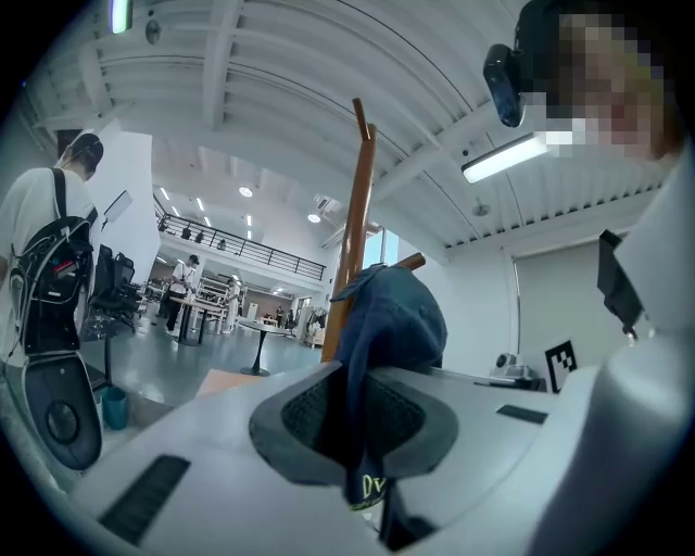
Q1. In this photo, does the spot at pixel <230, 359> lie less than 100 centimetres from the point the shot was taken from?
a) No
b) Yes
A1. a)

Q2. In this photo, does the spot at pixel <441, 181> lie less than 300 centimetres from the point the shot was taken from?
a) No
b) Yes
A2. b)

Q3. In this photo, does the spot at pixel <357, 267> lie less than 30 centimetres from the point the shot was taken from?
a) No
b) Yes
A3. b)

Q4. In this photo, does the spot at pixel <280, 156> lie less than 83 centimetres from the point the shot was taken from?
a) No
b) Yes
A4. a)

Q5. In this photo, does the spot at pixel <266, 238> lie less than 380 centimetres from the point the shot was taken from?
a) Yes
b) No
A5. b)

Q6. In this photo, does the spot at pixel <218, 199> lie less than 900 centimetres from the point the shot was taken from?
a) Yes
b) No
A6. a)

